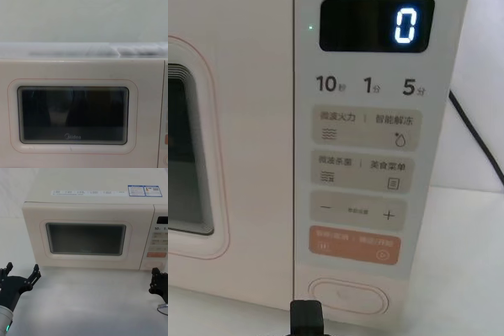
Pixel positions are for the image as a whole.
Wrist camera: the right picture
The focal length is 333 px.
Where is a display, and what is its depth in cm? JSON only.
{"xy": [377, 25], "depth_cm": 15.5}
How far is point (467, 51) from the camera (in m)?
0.394
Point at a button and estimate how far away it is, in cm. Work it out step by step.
Position in the image: (348, 296)
Edges: (309, 289), (388, 304)
Apparent size = √((388 - 309)² + (304 - 289)²) = 80 px
True size ≈ 5.7 cm
Depth = focal length · true size / apparent size = 333 · 5.7 / 80 = 23.7 cm
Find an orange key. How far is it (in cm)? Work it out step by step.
Position in the image: (354, 244)
Edges: (309, 238), (399, 251)
Apparent size = √((399 - 309)² + (251 - 238)²) = 91 px
True size ≈ 5.8 cm
Depth = focal length · true size / apparent size = 333 · 5.8 / 91 = 21.2 cm
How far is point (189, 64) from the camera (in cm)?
19.0
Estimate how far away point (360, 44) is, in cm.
16.0
